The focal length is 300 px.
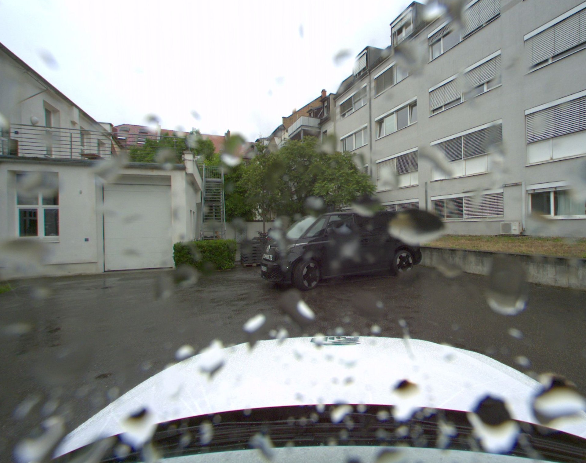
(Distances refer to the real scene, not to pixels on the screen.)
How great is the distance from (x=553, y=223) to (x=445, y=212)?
5384 millimetres

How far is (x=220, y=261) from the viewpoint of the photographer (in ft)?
35.4

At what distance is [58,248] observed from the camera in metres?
11.5

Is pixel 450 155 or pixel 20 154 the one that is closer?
pixel 20 154

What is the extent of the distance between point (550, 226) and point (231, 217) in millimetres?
19562

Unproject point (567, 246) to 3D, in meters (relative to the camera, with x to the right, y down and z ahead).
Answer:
(7.46, 0.41, 7.13)

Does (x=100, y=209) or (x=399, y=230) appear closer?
(x=399, y=230)

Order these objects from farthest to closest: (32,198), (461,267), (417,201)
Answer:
(417,201) > (32,198) > (461,267)

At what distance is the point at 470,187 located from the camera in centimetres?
1353

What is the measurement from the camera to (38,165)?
37.1ft

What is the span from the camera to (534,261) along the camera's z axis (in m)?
6.23

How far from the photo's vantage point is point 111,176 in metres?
12.2

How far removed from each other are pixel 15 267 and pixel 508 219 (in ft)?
61.2

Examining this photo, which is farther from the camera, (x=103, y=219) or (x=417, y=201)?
(x=417, y=201)

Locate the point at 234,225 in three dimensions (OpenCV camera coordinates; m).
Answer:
(-4.38, -0.46, 24.02)

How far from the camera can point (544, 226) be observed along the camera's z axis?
34.3 feet

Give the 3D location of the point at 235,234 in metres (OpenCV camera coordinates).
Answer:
(-4.16, 0.22, 23.38)

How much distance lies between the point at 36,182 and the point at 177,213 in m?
4.76

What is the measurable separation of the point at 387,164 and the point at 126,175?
593 inches

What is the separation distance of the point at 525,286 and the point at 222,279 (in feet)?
29.6

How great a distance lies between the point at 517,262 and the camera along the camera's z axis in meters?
6.61

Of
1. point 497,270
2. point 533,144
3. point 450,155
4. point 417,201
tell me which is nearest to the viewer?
point 497,270

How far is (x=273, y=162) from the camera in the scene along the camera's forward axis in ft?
61.9
